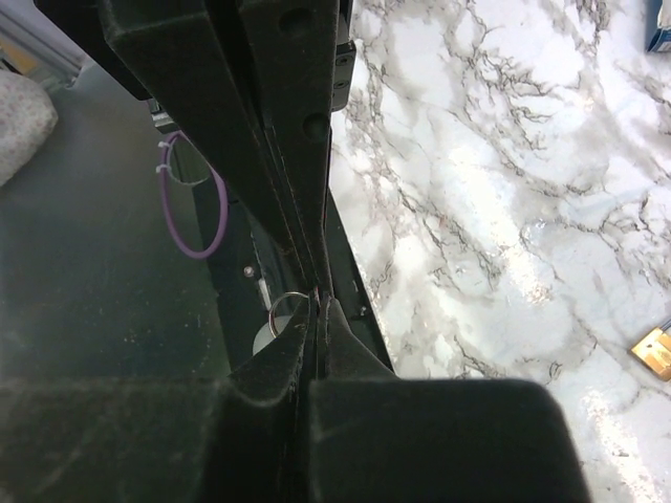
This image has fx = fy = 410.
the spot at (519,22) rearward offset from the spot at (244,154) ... 28.7 cm
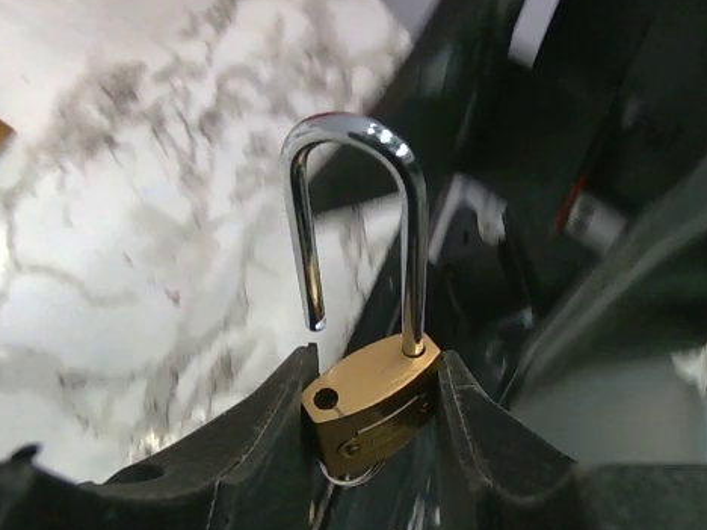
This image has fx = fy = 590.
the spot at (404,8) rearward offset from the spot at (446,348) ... 17.2 cm
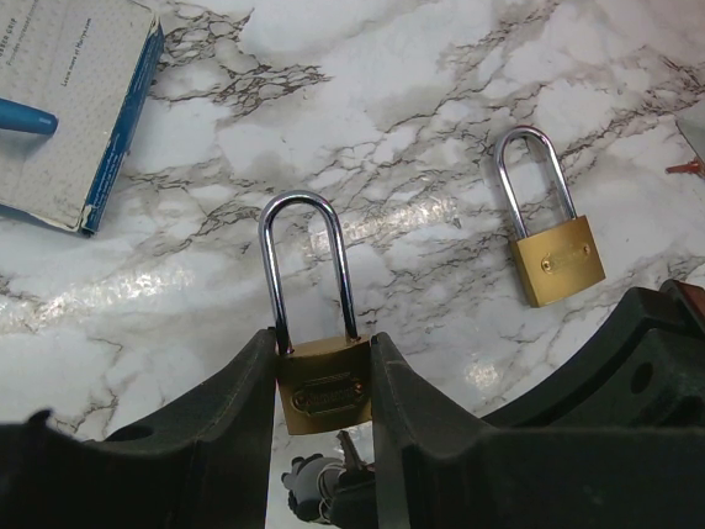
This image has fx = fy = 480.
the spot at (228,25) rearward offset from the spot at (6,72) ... 6.3 cm
